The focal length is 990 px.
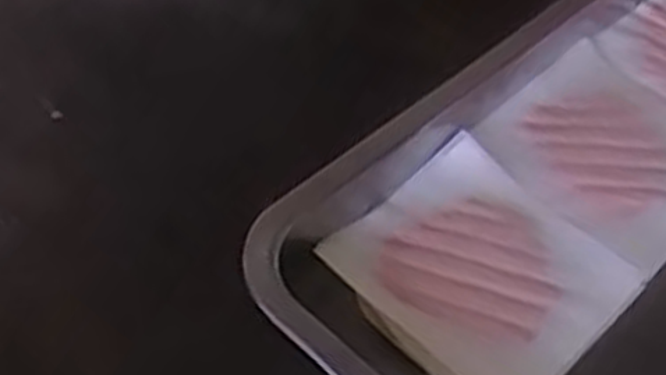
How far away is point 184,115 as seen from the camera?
1643 mm

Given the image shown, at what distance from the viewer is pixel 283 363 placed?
3.839ft

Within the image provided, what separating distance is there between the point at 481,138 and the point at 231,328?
0.76 meters

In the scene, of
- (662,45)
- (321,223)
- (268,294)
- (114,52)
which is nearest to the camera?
(268,294)

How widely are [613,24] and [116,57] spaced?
3.831 feet

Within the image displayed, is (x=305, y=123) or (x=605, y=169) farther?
(x=305, y=123)

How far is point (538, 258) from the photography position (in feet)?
1.52

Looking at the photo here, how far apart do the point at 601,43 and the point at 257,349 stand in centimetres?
72.3

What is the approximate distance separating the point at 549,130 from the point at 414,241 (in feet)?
0.35

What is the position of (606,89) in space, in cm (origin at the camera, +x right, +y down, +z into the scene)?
(14.2, -5.1, 53.7)

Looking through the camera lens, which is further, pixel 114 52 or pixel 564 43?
pixel 114 52

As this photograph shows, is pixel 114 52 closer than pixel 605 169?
No

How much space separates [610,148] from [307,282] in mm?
178

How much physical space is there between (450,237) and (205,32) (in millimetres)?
1271

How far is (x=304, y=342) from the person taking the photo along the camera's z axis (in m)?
0.38

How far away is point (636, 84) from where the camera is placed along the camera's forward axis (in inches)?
21.34

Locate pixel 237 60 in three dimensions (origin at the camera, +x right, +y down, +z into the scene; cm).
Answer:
(-16.3, -21.5, 168.7)

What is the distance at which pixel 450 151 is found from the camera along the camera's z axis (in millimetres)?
486

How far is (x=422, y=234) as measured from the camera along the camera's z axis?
458 mm

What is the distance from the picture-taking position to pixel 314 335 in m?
0.38

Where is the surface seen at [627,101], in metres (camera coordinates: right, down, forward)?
(0.152, -0.044, 0.534)

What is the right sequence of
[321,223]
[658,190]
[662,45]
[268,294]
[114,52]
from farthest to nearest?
[114,52]
[662,45]
[658,190]
[321,223]
[268,294]

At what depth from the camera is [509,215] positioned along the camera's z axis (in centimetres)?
47.2
